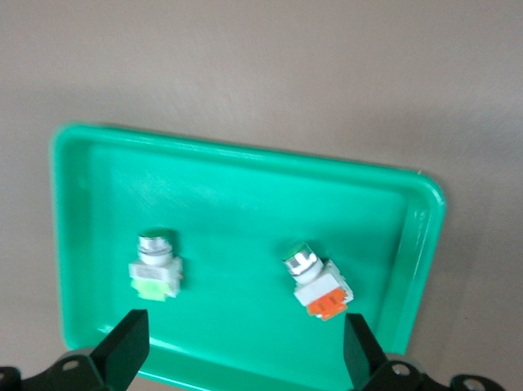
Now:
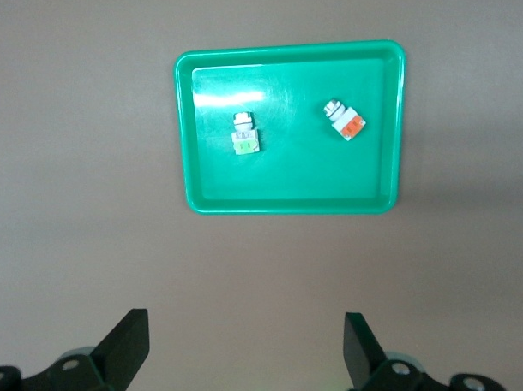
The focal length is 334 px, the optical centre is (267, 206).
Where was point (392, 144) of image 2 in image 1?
[394, 338]
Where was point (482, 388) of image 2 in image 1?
on the gripper
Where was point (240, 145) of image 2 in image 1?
[143, 285]
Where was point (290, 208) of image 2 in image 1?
[214, 386]
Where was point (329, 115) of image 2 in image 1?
[294, 274]
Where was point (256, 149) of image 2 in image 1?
[170, 293]
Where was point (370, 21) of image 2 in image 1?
[395, 128]
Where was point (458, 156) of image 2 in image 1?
[505, 372]
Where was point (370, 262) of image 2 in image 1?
out of view
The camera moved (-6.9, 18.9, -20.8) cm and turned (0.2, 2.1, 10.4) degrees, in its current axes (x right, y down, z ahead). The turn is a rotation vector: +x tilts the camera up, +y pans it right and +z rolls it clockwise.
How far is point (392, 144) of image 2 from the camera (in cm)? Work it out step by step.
In image 1: (394, 338)
Lens distortion: small
Corrected for the turn = (394, 338) rotated by (-0.2, -2.1, -10.4) degrees = (402, 314)
Disparity in y = 314 - 144 = 170 px
Pixels from centre = 314 - 206 = 108 px
Depth = (focal length * move down - pixels from centre * move ahead) / disparity = (334 * 18.9 - 108 * (-20.8)) / 170 = (6312.6 - (-2246.4)) / 170 = 8559 / 170 = 50.3 cm
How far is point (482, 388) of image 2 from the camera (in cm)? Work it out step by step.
In image 1: it moves with the camera, so can't triangulate
Estimated depth ~ 9.3 cm
